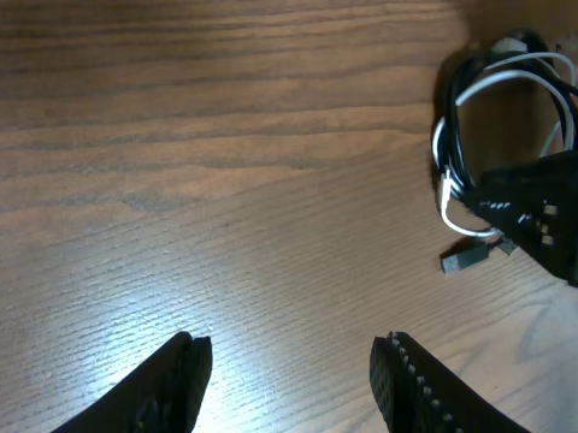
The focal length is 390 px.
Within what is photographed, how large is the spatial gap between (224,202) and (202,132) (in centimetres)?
4.0

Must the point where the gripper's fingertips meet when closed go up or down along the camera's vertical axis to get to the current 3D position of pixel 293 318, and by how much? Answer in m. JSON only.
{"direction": "down", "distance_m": 0.031}

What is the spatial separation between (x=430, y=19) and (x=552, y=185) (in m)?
0.135

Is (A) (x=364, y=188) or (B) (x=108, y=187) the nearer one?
(B) (x=108, y=187)

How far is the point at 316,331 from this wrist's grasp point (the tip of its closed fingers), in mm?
167

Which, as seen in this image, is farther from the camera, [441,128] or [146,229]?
[441,128]

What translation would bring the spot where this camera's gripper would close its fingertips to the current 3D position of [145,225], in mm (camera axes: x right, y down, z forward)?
(-75, -29, 109)

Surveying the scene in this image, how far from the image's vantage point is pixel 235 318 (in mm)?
231

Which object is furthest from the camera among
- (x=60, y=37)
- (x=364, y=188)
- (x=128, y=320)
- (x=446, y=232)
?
(x=446, y=232)

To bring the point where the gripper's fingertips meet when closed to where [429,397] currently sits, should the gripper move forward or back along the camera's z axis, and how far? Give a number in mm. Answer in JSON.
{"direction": "back", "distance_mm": 31}

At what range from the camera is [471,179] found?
0.891 ft

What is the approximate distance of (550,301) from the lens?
1.176 ft

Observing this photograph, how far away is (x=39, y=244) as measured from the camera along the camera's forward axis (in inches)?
7.31

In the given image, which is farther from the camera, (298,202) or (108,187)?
(298,202)

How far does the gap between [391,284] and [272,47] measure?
17.5 cm

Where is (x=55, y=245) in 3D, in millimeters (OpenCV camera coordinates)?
(-112, 14, 188)

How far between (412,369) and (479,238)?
0.267 metres

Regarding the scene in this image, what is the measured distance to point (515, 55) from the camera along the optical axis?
0.923 feet

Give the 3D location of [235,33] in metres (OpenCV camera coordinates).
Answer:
(-0.029, -0.099, 0.210)

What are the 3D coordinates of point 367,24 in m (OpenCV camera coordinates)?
(0.049, -0.120, 0.242)

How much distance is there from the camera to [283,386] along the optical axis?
25.1 centimetres

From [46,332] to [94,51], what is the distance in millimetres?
138

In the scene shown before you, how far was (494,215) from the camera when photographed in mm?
262

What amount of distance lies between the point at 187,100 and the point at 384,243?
15.7 centimetres

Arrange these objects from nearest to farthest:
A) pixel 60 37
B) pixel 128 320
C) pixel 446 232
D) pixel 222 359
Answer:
pixel 60 37
pixel 128 320
pixel 222 359
pixel 446 232

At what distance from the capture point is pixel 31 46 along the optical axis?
0.175m

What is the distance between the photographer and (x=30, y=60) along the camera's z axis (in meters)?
0.175
